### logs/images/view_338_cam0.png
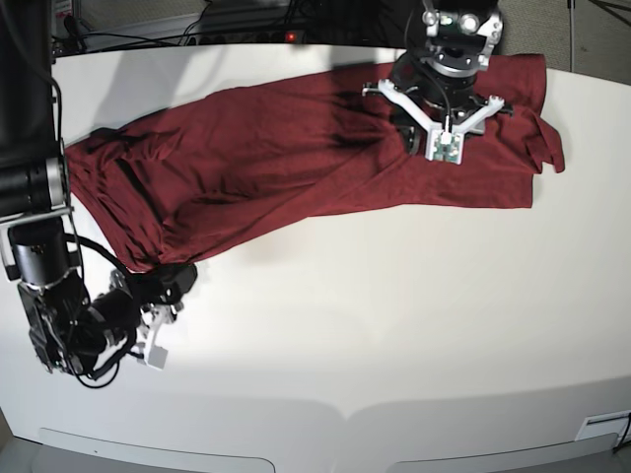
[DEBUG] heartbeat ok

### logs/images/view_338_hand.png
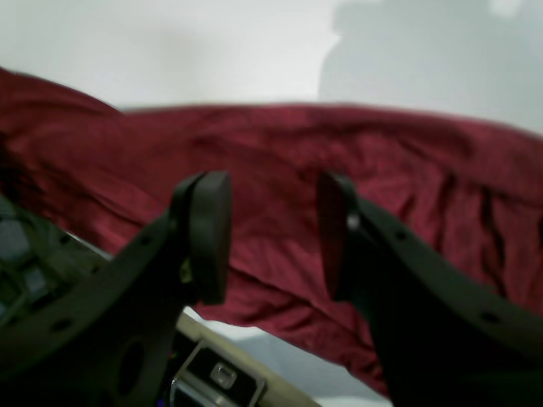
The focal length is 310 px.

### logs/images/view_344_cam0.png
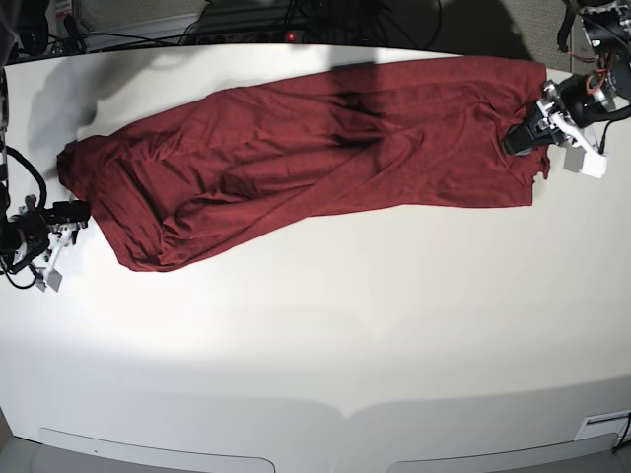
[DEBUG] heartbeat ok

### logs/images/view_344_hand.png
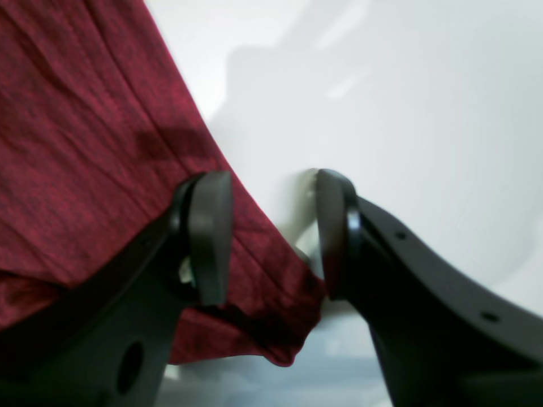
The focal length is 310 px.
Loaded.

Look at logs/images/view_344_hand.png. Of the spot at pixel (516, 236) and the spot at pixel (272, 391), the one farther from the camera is the spot at pixel (272, 391).
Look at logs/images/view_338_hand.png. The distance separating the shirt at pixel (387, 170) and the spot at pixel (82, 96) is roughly 23.6 centimetres.
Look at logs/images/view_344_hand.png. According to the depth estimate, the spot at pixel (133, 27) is 10.4 centimetres from the camera.
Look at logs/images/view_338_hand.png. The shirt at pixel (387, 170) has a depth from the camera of 18.0 centimetres.
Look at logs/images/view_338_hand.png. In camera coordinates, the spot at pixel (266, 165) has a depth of 20.8 centimetres.
